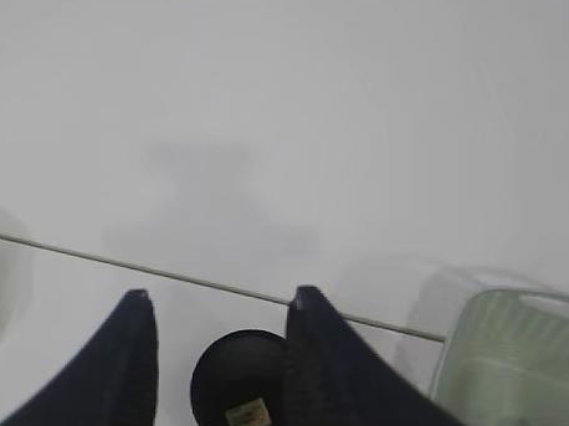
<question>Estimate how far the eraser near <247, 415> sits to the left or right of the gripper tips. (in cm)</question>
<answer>2.8 cm right</answer>
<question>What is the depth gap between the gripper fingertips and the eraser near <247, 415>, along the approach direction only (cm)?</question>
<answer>25.7 cm</answer>
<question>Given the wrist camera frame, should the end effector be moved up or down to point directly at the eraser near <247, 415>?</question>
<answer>Down</answer>
